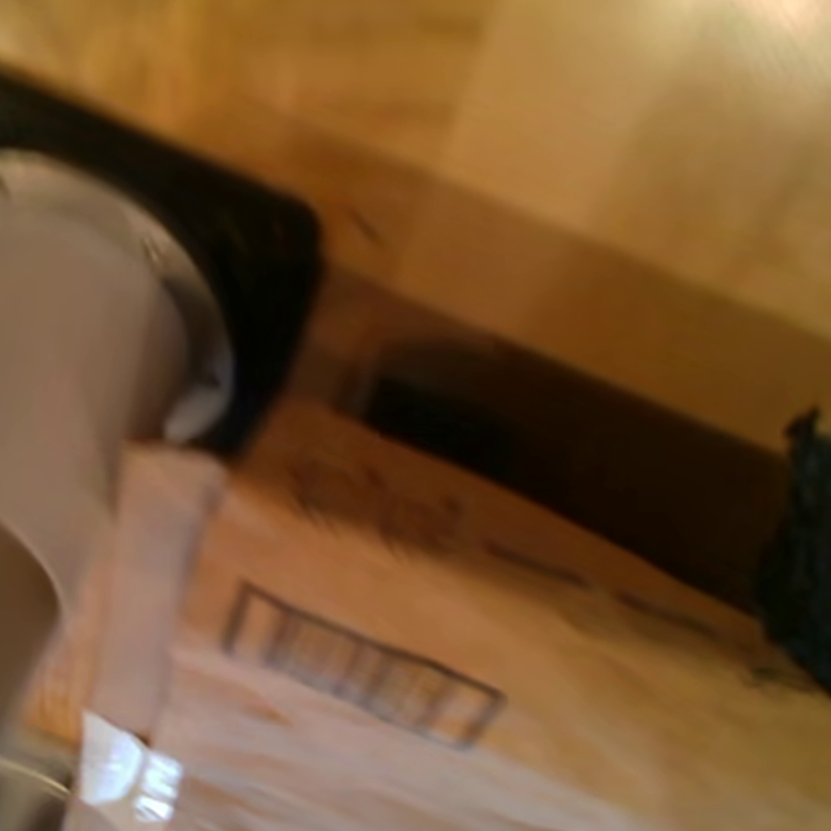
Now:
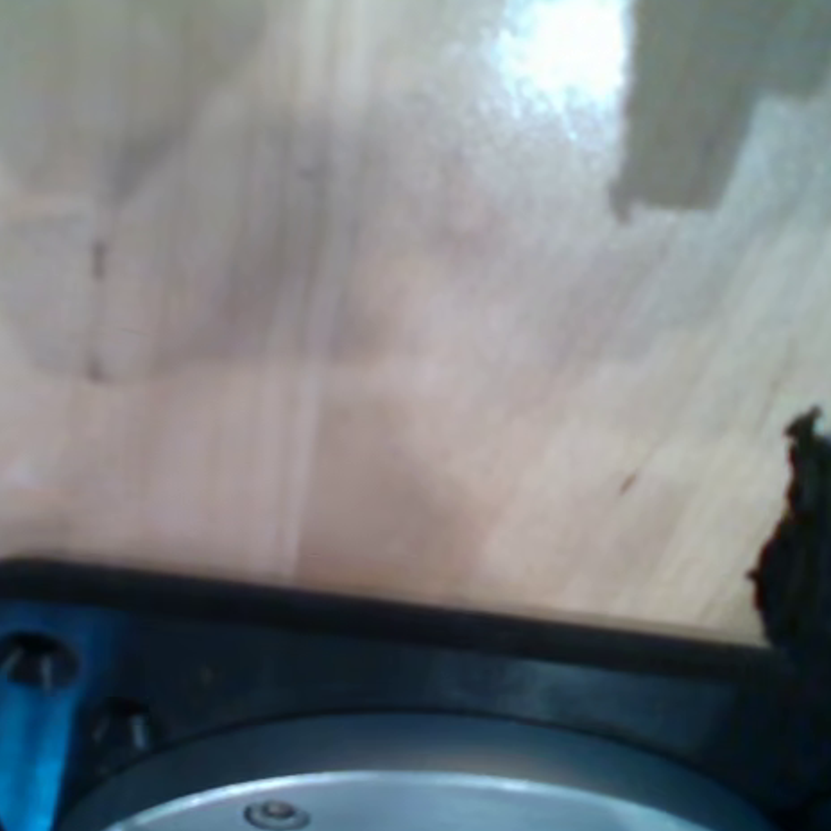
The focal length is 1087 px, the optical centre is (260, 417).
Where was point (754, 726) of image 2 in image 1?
[185, 185]
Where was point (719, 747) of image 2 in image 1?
[173, 194]
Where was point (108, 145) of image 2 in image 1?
out of view
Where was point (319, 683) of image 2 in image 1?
[17, 119]
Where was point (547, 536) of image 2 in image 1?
[105, 69]
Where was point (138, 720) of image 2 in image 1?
out of view
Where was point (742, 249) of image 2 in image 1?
out of view
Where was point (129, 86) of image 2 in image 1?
out of view
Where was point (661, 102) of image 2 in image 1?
out of view
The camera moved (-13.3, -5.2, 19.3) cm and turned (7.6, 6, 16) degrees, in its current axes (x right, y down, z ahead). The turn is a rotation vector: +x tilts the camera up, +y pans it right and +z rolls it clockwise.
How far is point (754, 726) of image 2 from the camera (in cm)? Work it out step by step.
Match in image 1: (185, 185)
Lens distortion: small
Corrected for the turn = (185, 185) rotated by (-7.6, -6, -16) degrees = (32, 374)
Parallax in x = 32 - 754 = -722 px
Pixels from centre = 32 - 260 = -228 px
Depth = (focal length × move right - pixels from centre × move ahead) / parallax = (1087 × (-13.3) - (-228) × 19.3) / (-722) = (-14457.1 - (-4400.4)) / (-722) = -10056.7 / (-722) = 13.9 cm
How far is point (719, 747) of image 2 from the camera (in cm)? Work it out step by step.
Match in image 1: (173, 194)
Lens distortion: small
Corrected for the turn = (173, 194) rotated by (-7.6, -6, -16) degrees = (22, 385)
Parallax in x = 22 - 719 = -697 px
Pixels from centre = 22 - 260 = -238 px
Depth = (focal length × move right - pixels from centre × move ahead) / parallax = (1087 × (-13.3) - (-238) × 19.3) / (-697) = (-14457.1 - (-4593.4)) / (-697) = -9863.7 / (-697) = 14.2 cm
